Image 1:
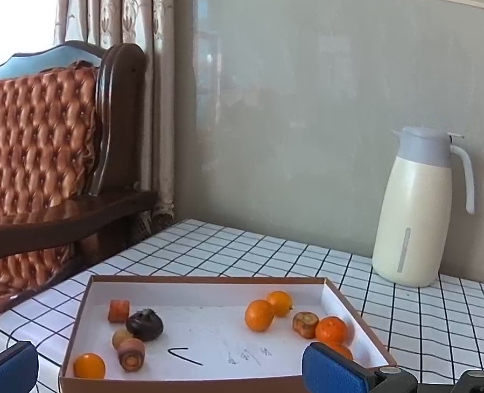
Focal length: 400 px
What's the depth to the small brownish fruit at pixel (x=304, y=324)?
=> 48.1 cm
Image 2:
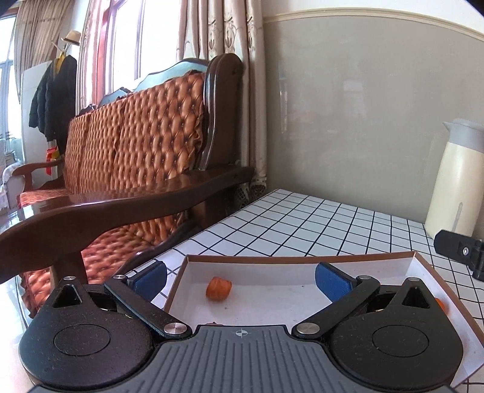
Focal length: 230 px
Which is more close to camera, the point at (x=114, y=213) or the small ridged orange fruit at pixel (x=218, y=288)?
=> The small ridged orange fruit at pixel (x=218, y=288)
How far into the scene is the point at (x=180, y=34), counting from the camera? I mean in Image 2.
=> 61.0 cm
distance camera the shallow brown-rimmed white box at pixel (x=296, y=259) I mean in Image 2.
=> 26.8 cm
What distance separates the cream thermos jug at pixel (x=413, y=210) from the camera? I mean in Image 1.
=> 64.8 cm
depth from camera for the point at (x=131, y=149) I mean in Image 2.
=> 73.1 cm
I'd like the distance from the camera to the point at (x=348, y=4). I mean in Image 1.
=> 75.7 cm
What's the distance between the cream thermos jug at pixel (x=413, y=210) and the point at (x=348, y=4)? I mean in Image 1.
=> 43.8 cm
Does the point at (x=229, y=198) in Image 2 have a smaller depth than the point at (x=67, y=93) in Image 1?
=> Yes
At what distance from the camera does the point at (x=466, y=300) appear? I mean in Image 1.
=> 62.8 cm
